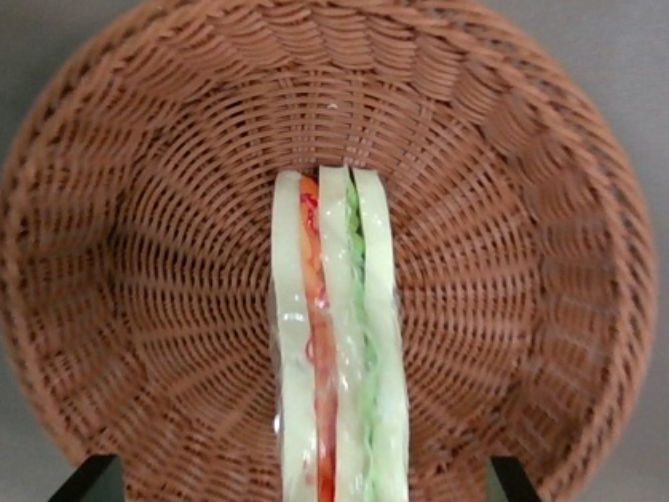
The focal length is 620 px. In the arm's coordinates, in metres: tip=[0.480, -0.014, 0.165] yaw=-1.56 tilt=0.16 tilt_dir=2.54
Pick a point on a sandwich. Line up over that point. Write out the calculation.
Sandwich: at (339, 355)
Going straight down, the gripper lands at: (340, 347)
Offset right in the picture ≈ -0.001 m
Offset up in the picture ≈ -0.003 m
Picture right, in the arm's axes = (cos(yaw), sin(yaw)) = (cos(-1.56), sin(-1.56)) = (0.011, -1.000)
Picture up, in the arm's axes = (-sin(yaw), cos(yaw)) = (1.000, 0.011)
Move = offset right · picture right + offset up · picture up = -0.001 · (0.011, -1.000) + (-0.003) · (1.000, 0.011) = (-0.003, 0.001) m
Target = tip + move = (0.480, -0.014) + (-0.003, 0.001) = (0.477, -0.013) m
Length of the move = √((-0.003)² + 0.001²) = 0.003 m
Lined up already (within 0.02 m)? 0.003 < 0.02, so yes
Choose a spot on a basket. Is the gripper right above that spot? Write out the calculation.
Basket: at (146, 275)
Going straight down, the gripper lands at: (340, 347)
Offset right in the picture ≈ -0.109 m
Offset up in the picture ≈ 0.002 m
Picture right, in the arm's axes = (cos(yaw), sin(yaw)) = (cos(-1.56), sin(-1.56)) = (0.011, -1.000)
Picture up, in the arm's axes = (-sin(yaw), cos(yaw)) = (1.000, 0.011)
Move = offset right · picture right + offset up · picture up = -0.109 · (0.011, -1.000) + 0.002 · (1.000, 0.011) = (0.001, 0.109) m
Target = tip + move = (0.480, -0.014) + (0.001, 0.109) = (0.481, 0.095) m
Length of the move = √(0.001² + 0.109²) = 0.109 m
Lined up (within 0.02 m)? 0.109 ≥ 0.02, so no
